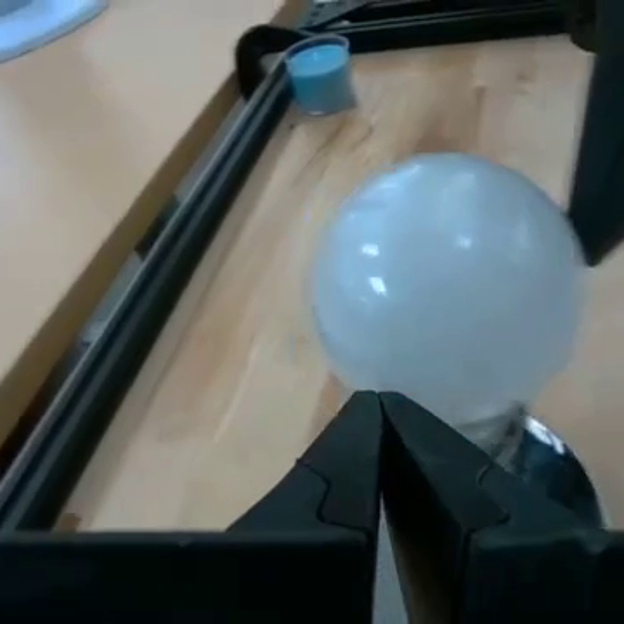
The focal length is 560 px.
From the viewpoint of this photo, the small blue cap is four hundred twenty-five millimetres away.
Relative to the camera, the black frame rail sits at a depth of three hundred fourteen millimetres.
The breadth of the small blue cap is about forty-eight millimetres.
